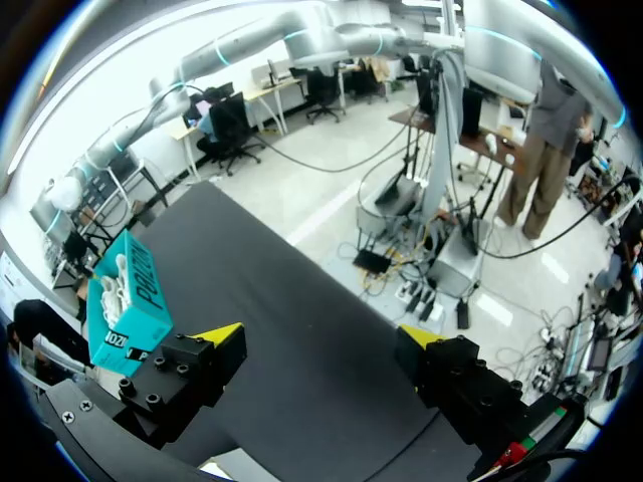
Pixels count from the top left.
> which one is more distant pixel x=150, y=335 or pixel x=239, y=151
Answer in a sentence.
Of the pair pixel x=150, y=335 and pixel x=239, y=151, the one farther out is pixel x=239, y=151.
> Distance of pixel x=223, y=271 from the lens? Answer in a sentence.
Measured from the camera, pixel x=223, y=271 is 532 millimetres away.
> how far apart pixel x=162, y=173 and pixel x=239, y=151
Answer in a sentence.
In the real scene, pixel x=162, y=173 and pixel x=239, y=151 are separated by 1265 millimetres, point to point.
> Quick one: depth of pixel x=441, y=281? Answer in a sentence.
The distance between the lens and pixel x=441, y=281 is 990 millimetres.
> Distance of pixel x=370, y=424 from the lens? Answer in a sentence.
Measured from the camera, pixel x=370, y=424 is 275 millimetres away.
